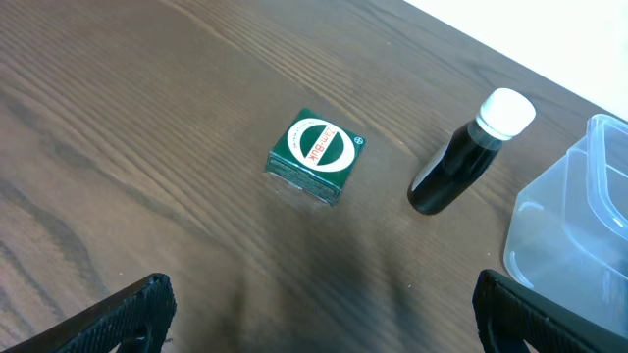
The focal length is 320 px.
> Should a centred tool travel towards or away from the right side of the frame to grab the container at x=565, y=253?
towards
> Suppose another picture is butted against this photo's right edge. Is the container at x=565, y=253 nearer that shared border than the opposite edge?
yes
